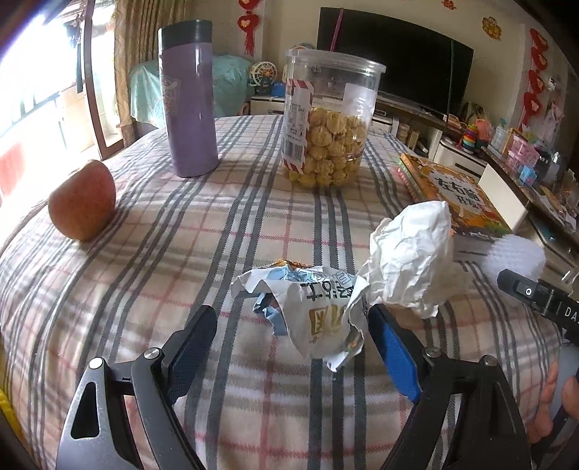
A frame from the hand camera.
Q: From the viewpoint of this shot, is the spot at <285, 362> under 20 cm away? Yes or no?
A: Yes
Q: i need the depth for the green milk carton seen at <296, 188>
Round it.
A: I can't spot any green milk carton.
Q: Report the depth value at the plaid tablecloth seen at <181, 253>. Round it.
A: About 17 cm
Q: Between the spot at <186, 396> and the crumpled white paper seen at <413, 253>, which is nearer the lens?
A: The spot at <186, 396>
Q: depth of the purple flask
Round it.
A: About 19 cm
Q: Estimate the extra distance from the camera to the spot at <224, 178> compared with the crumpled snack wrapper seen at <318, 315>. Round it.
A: About 15 cm
